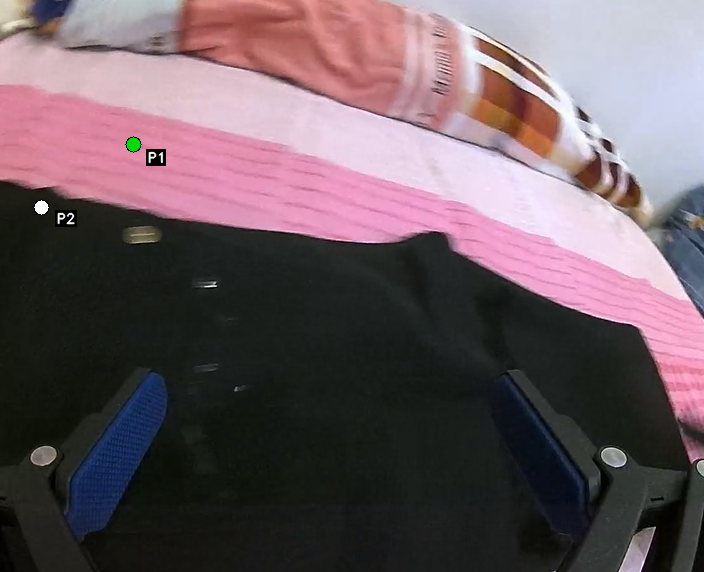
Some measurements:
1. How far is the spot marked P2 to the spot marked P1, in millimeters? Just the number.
134
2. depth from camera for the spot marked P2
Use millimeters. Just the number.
145
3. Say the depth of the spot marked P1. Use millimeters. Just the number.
256
